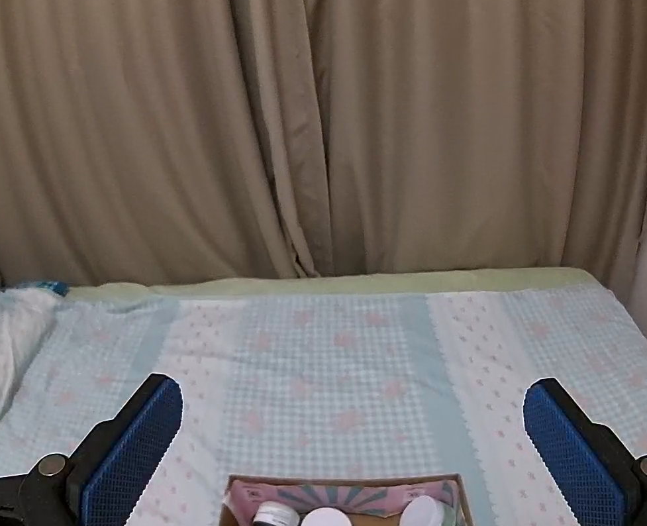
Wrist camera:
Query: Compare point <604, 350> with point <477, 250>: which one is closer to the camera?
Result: Point <604, 350> is in front.
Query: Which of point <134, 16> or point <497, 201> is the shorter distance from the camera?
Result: It's point <134, 16>.
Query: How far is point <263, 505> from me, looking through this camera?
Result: 467 millimetres or so.
